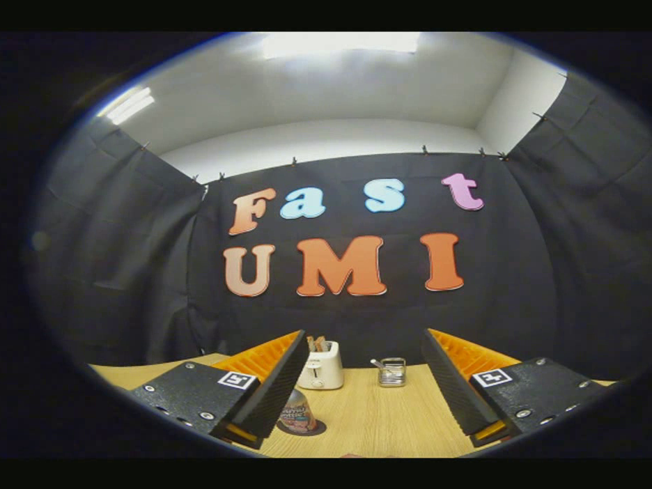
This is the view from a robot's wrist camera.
Now determine: the wooden counter at (373, 418) or point (503, 265), which is farther from the camera?
Point (503, 265).
Now determine: the white toaster at (322, 366) or point (344, 92), which is farther from the camera?
Point (344, 92).
Now determine: point (521, 213) or point (432, 391), which is farther from the camera?
Point (521, 213).
Now determine: point (329, 395) or point (508, 219), which is farther from the camera?
Point (508, 219).
Depth of point (345, 240) from the viewer?
38.9 inches.
